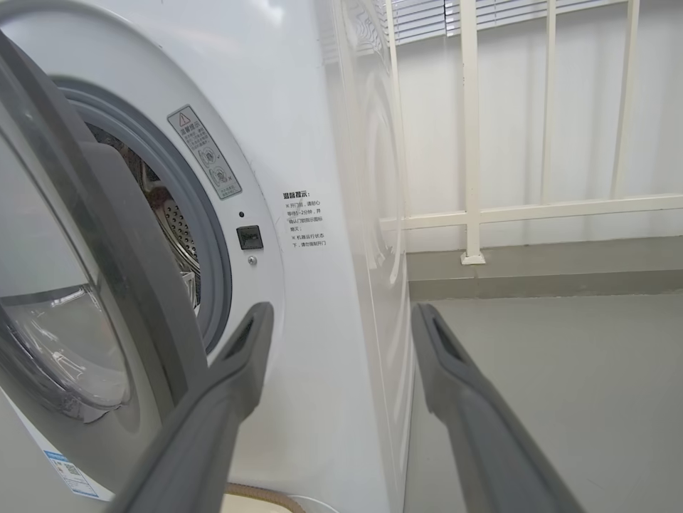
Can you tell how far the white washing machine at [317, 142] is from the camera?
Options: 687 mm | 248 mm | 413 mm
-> 248 mm
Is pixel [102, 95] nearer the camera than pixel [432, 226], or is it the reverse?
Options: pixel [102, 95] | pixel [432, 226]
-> pixel [102, 95]
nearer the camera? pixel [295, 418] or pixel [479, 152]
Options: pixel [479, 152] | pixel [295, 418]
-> pixel [295, 418]
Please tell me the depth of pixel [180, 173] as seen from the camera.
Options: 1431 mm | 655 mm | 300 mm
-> 300 mm
